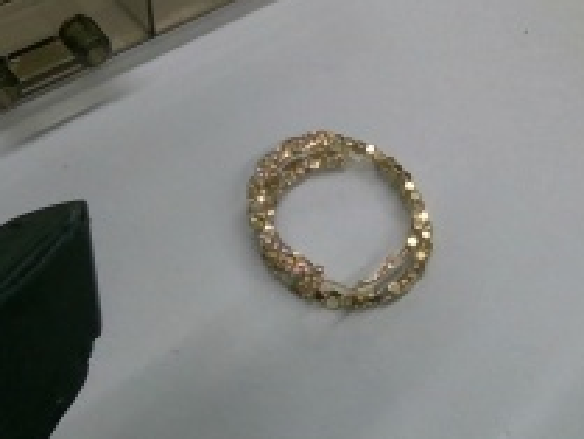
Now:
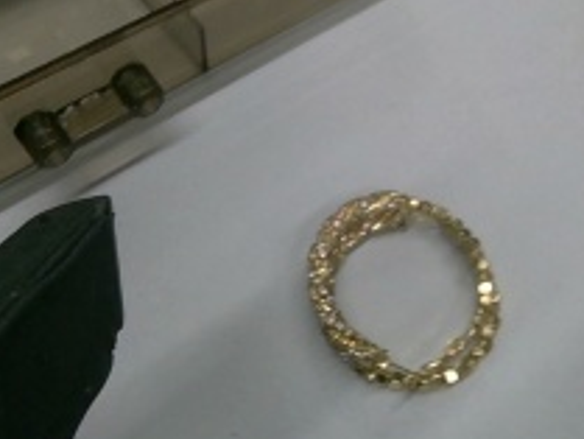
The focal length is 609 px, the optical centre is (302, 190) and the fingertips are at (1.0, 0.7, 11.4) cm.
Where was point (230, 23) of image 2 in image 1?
out of view
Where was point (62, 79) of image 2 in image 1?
[9, 24]
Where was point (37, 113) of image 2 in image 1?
out of view
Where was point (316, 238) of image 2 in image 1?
[255, 170]
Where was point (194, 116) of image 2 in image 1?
[141, 74]
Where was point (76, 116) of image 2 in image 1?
[25, 60]
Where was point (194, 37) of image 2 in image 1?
out of view
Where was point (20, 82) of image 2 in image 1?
out of view
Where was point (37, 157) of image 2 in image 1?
out of view
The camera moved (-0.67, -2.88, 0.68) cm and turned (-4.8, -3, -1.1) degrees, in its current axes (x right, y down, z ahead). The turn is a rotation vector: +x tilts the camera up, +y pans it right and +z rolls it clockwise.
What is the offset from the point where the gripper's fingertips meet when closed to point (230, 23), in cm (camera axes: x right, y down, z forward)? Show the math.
Match in image 1: out of view, so can't triangulate
Estimated depth ≈ 16.5 cm
Right of the camera = (x - centre x) * depth / focal length = (230 - 302) * 16.5 / 609 = -2.0 cm
Down from the camera = (y - centre y) * depth / focal length = (23 - 190) * 16.5 / 609 = -4.5 cm
Offset = (right, down, depth) - fingertips = (-2.0, -4.5, 16.5) - (1.0, 0.7, 11.4) = (-3.0, -5.2, 5.1) cm
Would closing now pinch that exact spot? no
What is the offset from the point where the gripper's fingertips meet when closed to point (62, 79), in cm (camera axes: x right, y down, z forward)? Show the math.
Match in image 1: (9, 24)
Lens distortion: small
Corrected for the turn = (9, 24) rotated by (4.8, 3, 1.1) degrees = (44, -33)
Disparity in y = -33 - 79 = -112 px
Pixels from centre = -33 - 190 = -223 px
Depth = (focal length * move down - pixels from centre * move ahead) / disparity = (609 * (-2.88) - (-223) * 0.68) / (-112) = (-1753.92 - (-151.64)) / (-112) = -1602.28 / (-112) = 14.3 cm
Right of the camera = (x - centre x) * depth / focal length = (62 - 302) * 14.3 / 609 = -5.6 cm
Down from the camera = (y - centre y) * depth / focal length = (79 - 190) * 14.3 / 609 = -2.6 cm
Offset = (right, down, depth) - fingertips = (-5.6, -2.6, 14.3) - (1.0, 0.7, 11.4) = (-6.6, -3.3, 2.9) cm
Would closing now pinch that exact spot? no
